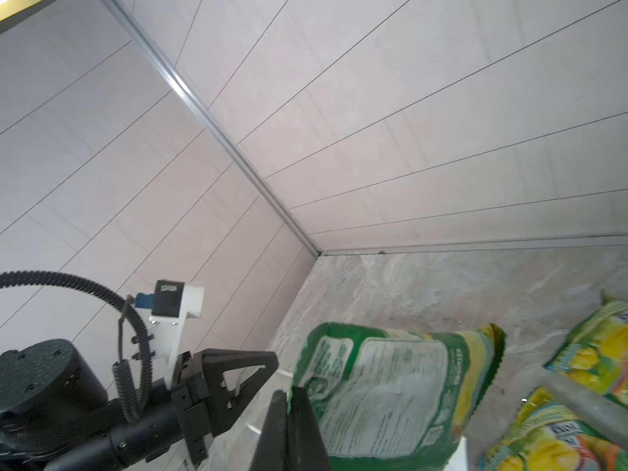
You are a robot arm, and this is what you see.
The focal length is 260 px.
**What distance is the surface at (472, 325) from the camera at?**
20.0 inches.

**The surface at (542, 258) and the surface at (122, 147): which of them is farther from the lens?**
The surface at (122, 147).

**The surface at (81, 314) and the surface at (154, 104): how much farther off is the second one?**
5.3 inches.

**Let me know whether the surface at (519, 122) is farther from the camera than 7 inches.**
Yes.

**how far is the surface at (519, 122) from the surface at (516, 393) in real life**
15.0 inches.

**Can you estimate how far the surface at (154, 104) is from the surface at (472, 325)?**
35.7 inches.

